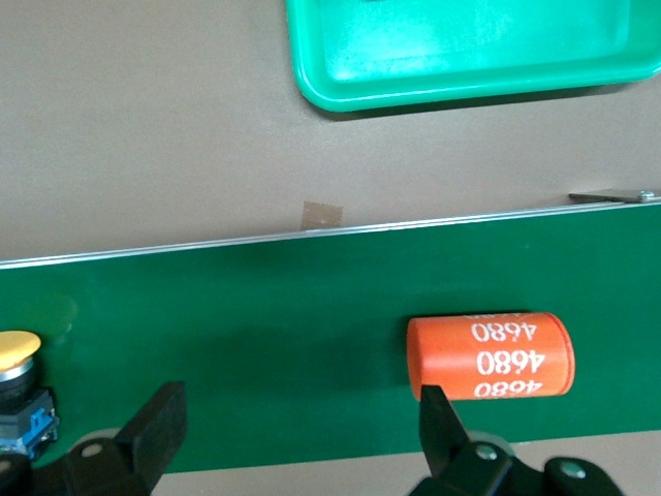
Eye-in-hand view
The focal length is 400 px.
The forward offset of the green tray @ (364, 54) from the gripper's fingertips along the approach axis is 13.5 centimeters.
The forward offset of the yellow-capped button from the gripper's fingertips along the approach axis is 6.9 centimeters.
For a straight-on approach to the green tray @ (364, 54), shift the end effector 3.4 centimeters right and 18.2 centimeters up.
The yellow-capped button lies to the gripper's left.
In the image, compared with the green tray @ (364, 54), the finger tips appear lower.
